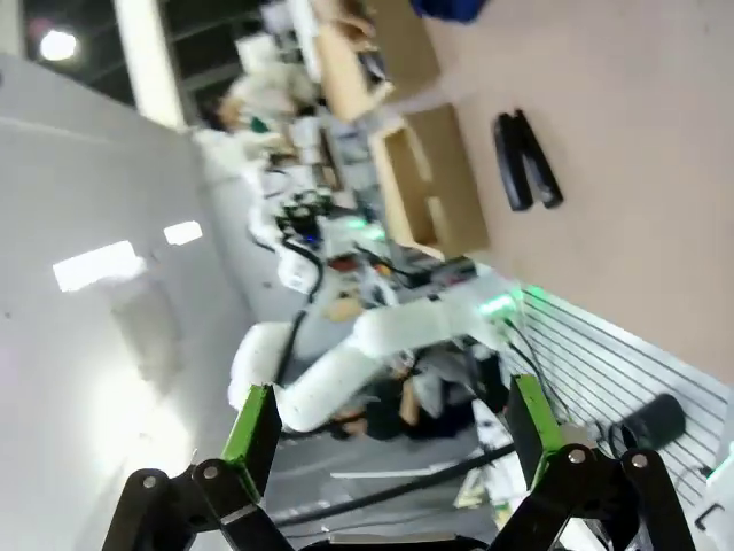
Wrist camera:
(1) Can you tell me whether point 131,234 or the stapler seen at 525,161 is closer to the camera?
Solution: Closer: the stapler seen at 525,161
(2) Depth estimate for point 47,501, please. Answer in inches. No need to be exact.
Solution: That's 49 in.
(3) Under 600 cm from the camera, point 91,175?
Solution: Yes
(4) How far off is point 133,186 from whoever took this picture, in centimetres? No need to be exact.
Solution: 339 cm or so.
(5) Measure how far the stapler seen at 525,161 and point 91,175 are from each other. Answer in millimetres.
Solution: About 3209 mm apart.
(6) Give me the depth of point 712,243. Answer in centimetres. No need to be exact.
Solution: It's roughly 23 cm from the lens.
